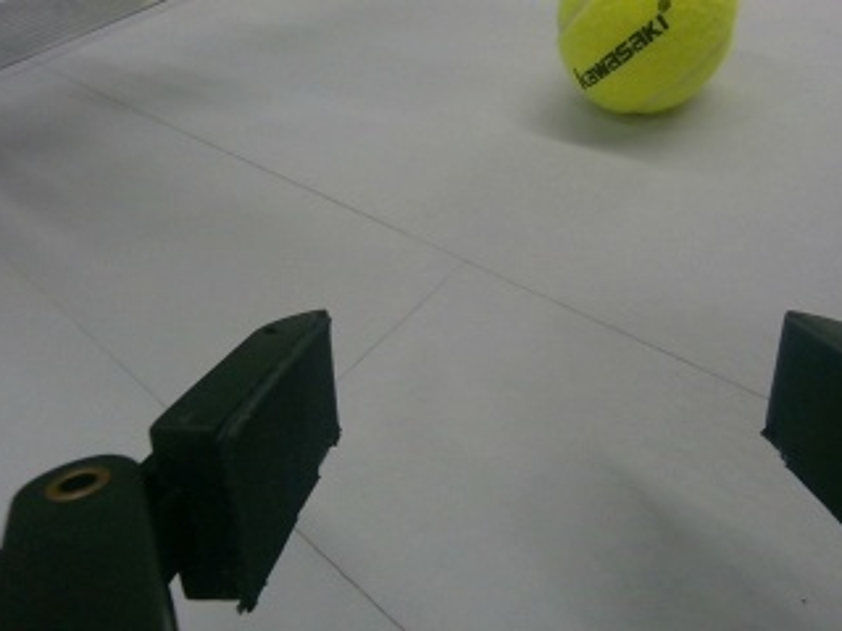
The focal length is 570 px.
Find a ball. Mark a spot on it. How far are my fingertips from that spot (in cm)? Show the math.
Where the fingertips would meet: at (543, 359), depth ≈ 11.2 cm
Ball: at (645, 46), depth ≈ 19.6 cm
Ahead = object depth − fingertip depth = 19.6 − 11.2 = 8.4 cm
Right of the fingertips ≈ 4.2 cm
Down from the fingertips ≈ -10.2 cm
Straight-line distance = √(ahead² + right² + down²) = √(8.4² + 4.2² + (-10.2)²) = 13.9 cm
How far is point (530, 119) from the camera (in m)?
0.24
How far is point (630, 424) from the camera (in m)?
0.14
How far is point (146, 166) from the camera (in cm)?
25.6
